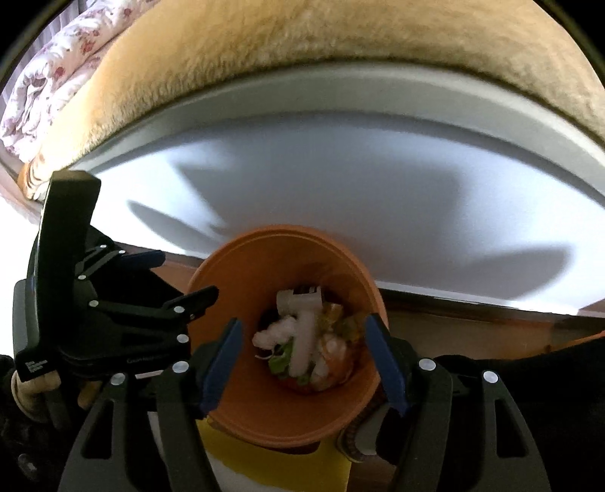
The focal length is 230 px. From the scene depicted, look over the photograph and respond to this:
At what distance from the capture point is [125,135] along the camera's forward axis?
110 millimetres

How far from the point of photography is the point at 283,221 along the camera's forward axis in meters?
0.266

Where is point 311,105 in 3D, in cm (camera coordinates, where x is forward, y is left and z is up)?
(8.9, -0.3, 7.2)

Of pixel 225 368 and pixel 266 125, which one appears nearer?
pixel 225 368

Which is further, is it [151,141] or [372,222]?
[372,222]

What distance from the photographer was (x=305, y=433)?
0.618 ft

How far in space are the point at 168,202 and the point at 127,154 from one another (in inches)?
4.04

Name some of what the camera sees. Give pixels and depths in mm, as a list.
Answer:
- orange bin [227, 288]: 308 mm

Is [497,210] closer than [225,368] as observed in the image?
No

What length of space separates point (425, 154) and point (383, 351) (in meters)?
0.122

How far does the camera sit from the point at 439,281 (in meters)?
0.309

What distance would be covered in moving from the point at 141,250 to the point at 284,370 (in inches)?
20.63

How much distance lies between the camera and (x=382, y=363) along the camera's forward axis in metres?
0.088

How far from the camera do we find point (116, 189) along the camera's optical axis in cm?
25.8

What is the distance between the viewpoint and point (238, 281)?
12.59 inches

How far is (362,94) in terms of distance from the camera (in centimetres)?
7.5

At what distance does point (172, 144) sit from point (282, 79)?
5.61 inches

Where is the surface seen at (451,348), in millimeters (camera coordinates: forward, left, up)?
(383, -298, -175)
